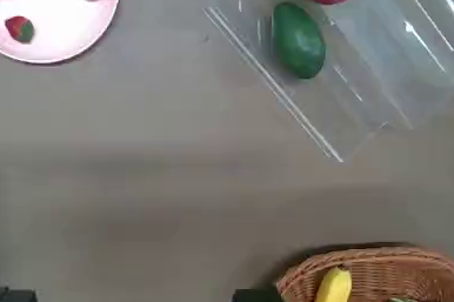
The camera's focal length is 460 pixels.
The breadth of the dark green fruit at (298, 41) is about 5.6 cm.
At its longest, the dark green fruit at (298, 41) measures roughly 9.8 cm.
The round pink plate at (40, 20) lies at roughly 57.2 cm from the camera.
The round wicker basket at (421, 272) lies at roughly 68.2 cm from the camera.
